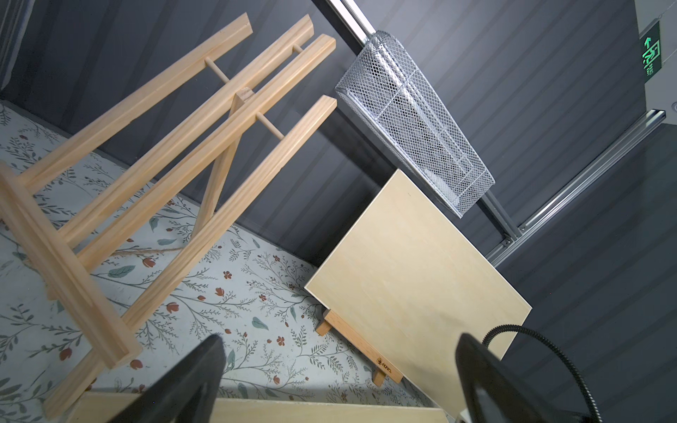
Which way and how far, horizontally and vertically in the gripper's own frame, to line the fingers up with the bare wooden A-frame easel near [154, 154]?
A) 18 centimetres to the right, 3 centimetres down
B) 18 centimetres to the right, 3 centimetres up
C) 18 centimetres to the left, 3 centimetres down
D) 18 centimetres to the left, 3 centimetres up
D) 18 centimetres to the left, 3 centimetres up
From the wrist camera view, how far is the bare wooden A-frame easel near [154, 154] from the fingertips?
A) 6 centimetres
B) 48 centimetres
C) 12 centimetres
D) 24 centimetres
D) 24 centimetres
